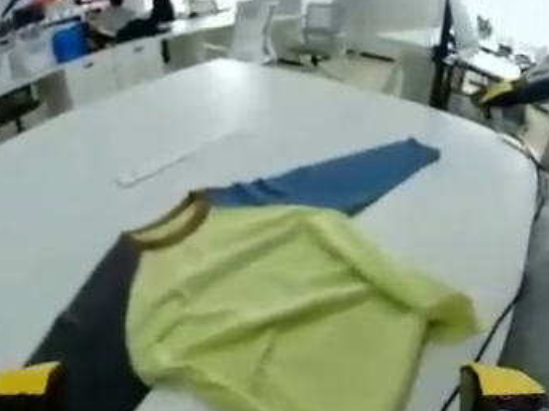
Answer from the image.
distance from camera to the spot at pixel (490,326) (metres): 0.30
distance from camera to the spot at pixel (342,400) (metres): 0.25
distance from camera to the spot at pixel (89,95) (metres): 2.06
distance from camera to the spot at pixel (246,47) (metres): 2.42
distance from camera to the spot at pixel (378,58) (metres): 4.77
distance from camera to the spot at pixel (113,81) (metres): 2.15
estimated depth of the spot at pixel (418,44) (metres): 1.96
